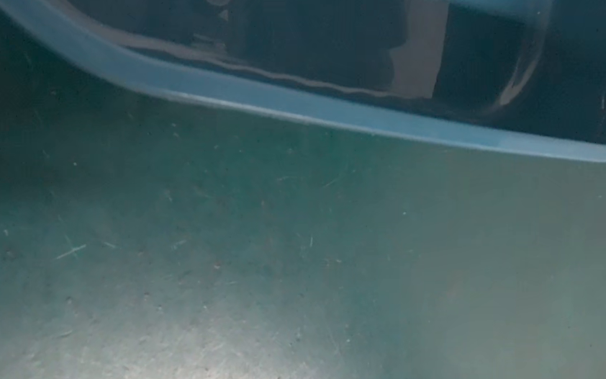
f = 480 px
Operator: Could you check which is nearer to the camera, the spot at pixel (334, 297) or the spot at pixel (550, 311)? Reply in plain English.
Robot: I'd say the spot at pixel (334, 297).
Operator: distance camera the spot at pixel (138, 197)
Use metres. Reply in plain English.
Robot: I'd estimate 0.160 m.
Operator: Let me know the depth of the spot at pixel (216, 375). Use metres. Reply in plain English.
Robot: The spot at pixel (216, 375) sits about 0.177 m away.
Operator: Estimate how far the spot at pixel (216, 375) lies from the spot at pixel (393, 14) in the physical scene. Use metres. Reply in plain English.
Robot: That's roughly 0.146 m.
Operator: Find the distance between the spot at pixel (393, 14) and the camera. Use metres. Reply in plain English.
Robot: Estimated at 0.199 m.
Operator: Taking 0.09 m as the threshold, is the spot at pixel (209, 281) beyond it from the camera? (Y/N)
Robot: Y.
